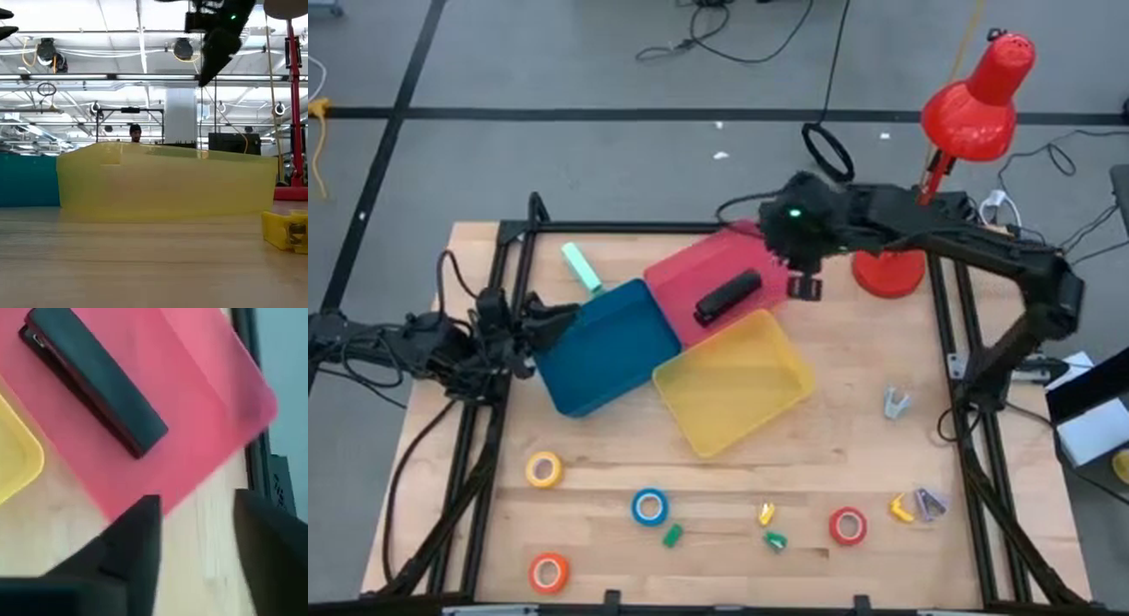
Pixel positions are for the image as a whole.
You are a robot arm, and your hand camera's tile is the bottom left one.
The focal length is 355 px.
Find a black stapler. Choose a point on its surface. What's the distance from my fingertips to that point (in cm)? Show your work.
Where the fingertips would meet: at (196, 504), depth ≈ 10.9 cm
Black stapler: at (94, 374), depth ≈ 27.9 cm
Ahead = object depth - fingertip depth = 27.9 - 10.9 = 17.0 cm
Right of the fingertips ≈ -6.4 cm
Down from the fingertips ≈ -7.3 cm
Straight-line distance = √(ahead² + right² + down²) = √(17.0² + (-6.4)² + (-7.3)²) = 19.6 cm
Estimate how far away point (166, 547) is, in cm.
34.3
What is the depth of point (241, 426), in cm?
34.5
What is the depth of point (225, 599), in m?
0.359
